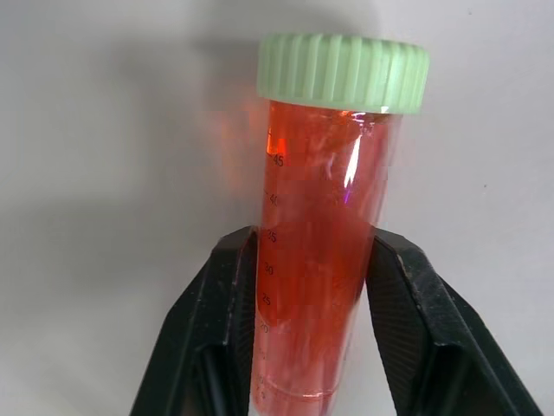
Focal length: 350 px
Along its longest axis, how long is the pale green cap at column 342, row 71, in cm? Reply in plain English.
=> Along its longest axis, the pale green cap at column 342, row 71 measures 3.7 centimeters.
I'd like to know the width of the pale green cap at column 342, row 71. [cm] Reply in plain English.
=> For the pale green cap at column 342, row 71, the width is 1.4 centimeters.
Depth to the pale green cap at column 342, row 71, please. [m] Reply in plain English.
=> The distance between the lens and the pale green cap at column 342, row 71 is 0.067 meters.
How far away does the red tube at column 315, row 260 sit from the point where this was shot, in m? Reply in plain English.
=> Along the camera's viewing axis, the red tube at column 315, row 260 is 0.084 meters out.
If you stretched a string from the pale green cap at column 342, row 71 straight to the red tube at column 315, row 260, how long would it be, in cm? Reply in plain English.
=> Going straight from the pale green cap at column 342, row 71 to the red tube at column 315, row 260 covers 4.3 centimeters.
